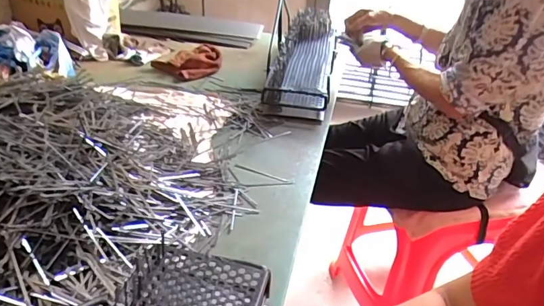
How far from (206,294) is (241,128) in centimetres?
56.5

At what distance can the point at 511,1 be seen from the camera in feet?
2.419

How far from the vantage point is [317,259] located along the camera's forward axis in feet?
5.286

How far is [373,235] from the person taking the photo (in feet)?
4.796

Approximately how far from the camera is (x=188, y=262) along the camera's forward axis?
493mm

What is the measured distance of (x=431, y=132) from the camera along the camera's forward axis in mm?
971

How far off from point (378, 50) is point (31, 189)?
2.818 ft

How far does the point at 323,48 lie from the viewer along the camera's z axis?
1.307m

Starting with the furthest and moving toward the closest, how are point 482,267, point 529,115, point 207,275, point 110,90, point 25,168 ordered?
point 110,90, point 529,115, point 25,168, point 207,275, point 482,267

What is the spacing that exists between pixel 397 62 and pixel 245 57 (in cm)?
58.1

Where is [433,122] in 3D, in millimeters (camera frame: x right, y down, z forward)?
(360, -68, 974)

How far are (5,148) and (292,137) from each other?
22.43 inches

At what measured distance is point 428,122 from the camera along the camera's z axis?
98.6cm

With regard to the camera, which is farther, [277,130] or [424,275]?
[424,275]

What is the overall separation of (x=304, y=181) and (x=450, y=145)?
1.120 feet

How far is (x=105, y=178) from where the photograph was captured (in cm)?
64.9

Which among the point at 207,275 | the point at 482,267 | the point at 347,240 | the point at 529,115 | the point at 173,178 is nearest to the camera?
the point at 482,267

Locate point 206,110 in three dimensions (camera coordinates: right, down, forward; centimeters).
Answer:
(-16.3, -10.4, 104.1)

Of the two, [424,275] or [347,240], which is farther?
[347,240]

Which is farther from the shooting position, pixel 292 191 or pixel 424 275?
pixel 424 275

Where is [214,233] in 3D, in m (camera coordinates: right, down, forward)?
(-0.091, 0.125, 0.663)

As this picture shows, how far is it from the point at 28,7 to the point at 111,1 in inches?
10.46

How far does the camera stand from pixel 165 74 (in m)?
1.230
